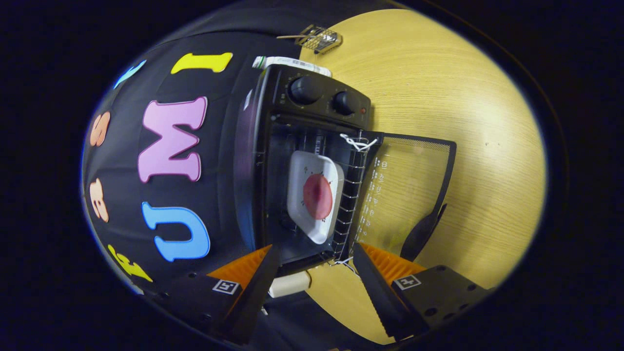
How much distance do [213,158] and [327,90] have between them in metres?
0.520

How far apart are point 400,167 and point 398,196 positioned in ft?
0.171

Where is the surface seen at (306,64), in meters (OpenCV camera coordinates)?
(-0.022, -0.312, 0.271)

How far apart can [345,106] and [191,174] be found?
22.93 inches

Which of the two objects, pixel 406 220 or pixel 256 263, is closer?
pixel 256 263

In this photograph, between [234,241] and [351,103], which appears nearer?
[351,103]

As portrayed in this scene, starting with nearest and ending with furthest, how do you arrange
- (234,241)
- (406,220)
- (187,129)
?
(406,220) → (187,129) → (234,241)

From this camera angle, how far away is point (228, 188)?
0.556m

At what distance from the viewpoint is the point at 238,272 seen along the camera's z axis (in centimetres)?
8.5

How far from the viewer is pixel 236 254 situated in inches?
23.66

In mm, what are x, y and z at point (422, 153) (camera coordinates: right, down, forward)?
(153, -46, 191)

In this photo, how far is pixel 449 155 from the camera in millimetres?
155

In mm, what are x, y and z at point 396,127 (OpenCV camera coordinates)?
(128, -100, 220)

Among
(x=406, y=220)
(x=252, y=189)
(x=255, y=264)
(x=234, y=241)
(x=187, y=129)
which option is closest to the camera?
(x=255, y=264)

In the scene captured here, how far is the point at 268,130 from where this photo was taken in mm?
152

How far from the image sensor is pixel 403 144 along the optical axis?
0.214 meters

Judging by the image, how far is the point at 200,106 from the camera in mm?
420

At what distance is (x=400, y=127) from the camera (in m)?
0.214

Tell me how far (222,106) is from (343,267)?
73.7 centimetres

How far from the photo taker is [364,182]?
28.1 cm

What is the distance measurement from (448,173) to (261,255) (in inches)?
9.54

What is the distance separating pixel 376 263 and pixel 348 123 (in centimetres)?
19.3

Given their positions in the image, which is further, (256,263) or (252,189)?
(252,189)
